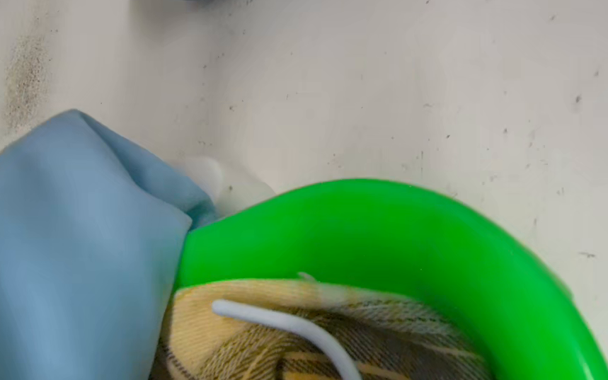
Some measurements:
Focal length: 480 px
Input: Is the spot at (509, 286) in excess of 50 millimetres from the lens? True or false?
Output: True
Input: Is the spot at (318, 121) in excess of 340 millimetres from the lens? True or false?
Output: False
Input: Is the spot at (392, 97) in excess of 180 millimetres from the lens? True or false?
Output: True
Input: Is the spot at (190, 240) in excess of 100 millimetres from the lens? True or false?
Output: True
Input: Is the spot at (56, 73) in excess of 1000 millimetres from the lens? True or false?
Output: False
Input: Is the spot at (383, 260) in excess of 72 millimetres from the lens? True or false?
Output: True
